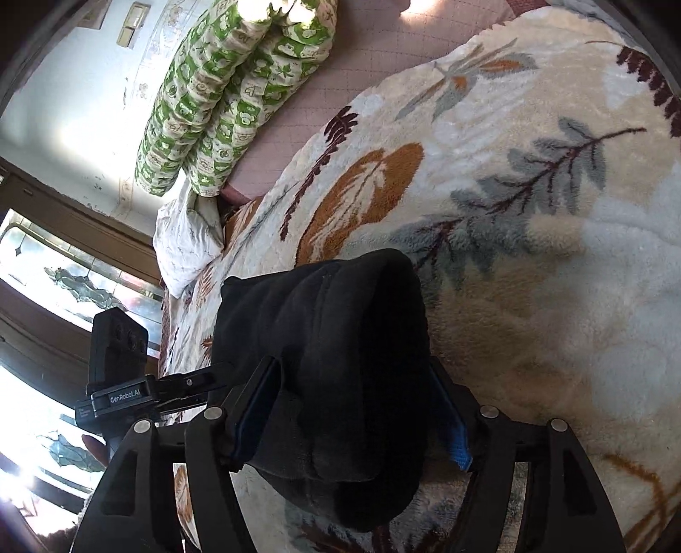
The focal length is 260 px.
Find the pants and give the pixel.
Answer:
[332, 340]

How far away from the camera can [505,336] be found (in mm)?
92

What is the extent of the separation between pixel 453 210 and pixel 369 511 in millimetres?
152

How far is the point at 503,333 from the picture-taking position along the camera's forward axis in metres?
0.093

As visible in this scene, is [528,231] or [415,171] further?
[415,171]

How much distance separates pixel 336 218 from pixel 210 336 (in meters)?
0.318

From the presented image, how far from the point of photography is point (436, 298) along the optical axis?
0.125 metres

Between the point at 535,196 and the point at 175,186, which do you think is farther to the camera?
the point at 175,186

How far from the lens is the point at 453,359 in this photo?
106mm

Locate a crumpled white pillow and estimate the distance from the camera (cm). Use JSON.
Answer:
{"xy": [187, 243], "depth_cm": 53.9}

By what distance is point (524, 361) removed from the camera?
3.21 inches

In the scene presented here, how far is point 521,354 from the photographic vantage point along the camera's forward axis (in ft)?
0.273

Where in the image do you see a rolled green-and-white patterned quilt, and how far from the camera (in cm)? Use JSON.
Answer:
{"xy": [221, 102], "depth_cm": 28.6}

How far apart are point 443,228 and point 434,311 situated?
0.150 ft

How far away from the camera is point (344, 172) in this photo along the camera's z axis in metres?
0.253

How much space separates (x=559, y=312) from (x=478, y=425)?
0.054m

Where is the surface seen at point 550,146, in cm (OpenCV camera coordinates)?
(10.9, -7.9, 9.2)

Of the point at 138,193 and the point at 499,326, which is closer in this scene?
the point at 499,326

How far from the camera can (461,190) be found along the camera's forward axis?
13.3cm

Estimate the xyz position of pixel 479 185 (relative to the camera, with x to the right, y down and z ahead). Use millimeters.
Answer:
(73, -60, 124)
